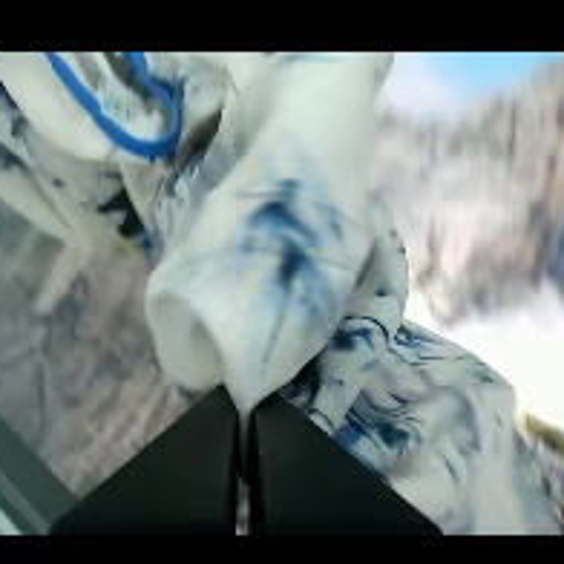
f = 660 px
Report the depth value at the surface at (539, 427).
The depth is 54.4 centimetres.

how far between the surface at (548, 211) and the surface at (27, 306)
65.8 centimetres or so.

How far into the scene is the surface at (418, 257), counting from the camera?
67.2 centimetres or so.

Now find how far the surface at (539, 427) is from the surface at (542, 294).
I get 12.4 centimetres.

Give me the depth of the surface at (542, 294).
Around 60.4 centimetres.

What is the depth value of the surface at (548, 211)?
Depth: 64.2 centimetres.

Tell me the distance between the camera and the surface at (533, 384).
Close to 56.9 centimetres.

